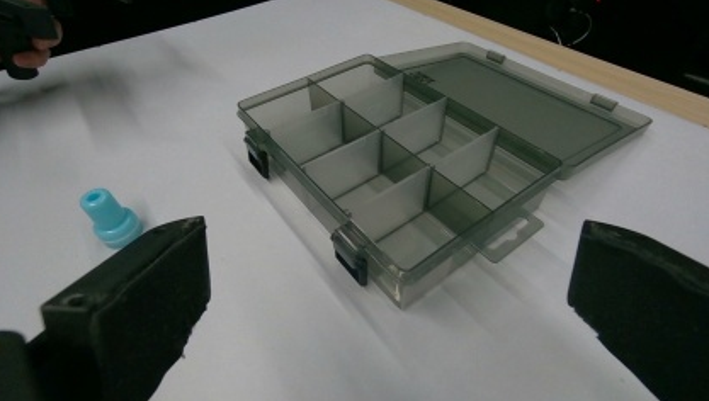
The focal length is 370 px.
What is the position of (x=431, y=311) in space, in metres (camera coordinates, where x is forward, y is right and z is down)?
(0.205, 0.042, 0.062)

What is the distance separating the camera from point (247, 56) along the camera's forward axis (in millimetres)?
437

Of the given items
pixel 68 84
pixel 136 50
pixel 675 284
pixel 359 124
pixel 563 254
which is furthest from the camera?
pixel 136 50

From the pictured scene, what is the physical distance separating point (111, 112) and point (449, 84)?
33.8 cm

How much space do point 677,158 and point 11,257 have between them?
0.482m

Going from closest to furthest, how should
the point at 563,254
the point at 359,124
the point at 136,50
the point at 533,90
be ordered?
the point at 563,254 → the point at 359,124 → the point at 533,90 → the point at 136,50

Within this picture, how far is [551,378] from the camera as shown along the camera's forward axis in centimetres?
17.9

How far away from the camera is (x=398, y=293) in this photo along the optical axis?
0.632 feet

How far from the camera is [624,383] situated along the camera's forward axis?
0.176m

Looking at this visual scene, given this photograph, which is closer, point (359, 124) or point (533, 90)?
point (359, 124)

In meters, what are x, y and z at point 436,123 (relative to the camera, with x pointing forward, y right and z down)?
(0.287, 0.063, -0.060)

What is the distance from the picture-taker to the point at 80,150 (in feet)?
1.070

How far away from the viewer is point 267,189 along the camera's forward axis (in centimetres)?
28.0

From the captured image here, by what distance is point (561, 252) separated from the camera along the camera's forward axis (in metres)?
0.228

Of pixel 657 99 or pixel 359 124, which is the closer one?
pixel 359 124

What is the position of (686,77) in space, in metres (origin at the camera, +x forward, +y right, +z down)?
(1.106, 0.989, -0.368)

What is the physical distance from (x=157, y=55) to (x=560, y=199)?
47.1cm

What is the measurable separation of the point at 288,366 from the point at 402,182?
117mm

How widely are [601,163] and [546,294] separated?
13.4cm

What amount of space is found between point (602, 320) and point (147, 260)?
91mm

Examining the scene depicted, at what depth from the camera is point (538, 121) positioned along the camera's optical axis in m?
0.317

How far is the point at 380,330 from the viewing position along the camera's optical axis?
19.9cm
